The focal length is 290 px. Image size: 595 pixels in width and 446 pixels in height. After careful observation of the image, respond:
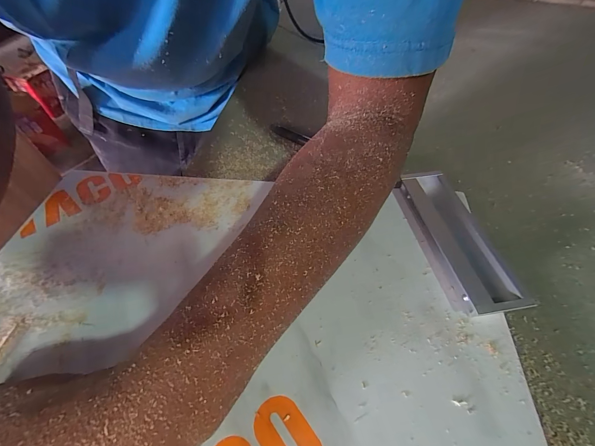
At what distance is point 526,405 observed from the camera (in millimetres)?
161

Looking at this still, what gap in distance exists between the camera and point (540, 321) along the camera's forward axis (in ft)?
0.693

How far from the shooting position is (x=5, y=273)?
0.742 feet

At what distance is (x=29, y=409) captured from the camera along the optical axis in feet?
0.366

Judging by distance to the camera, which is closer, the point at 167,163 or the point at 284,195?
the point at 284,195

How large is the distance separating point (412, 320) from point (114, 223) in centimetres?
24.9

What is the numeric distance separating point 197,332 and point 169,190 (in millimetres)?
186

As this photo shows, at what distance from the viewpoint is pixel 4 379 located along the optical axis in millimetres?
178

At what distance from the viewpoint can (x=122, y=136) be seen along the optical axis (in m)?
0.535

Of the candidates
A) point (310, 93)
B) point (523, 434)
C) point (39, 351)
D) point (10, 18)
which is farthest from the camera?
point (310, 93)

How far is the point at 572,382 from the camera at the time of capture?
185mm

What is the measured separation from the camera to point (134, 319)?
7.90 inches

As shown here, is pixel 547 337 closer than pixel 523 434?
No

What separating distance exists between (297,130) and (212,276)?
0.266 m

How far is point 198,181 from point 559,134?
1.651 ft

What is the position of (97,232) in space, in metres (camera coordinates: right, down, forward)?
(-0.169, 0.008, 0.247)

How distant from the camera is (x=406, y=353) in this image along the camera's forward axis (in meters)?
0.180

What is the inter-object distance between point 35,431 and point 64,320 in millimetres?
117

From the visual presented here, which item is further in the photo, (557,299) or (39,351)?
(557,299)

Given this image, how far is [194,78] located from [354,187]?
299 mm

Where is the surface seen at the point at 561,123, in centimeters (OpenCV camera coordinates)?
(40.0, -15.2, 44.6)

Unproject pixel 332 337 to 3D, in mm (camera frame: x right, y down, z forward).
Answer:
(22, 73, 188)

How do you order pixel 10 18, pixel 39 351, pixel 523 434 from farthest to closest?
pixel 10 18, pixel 39 351, pixel 523 434
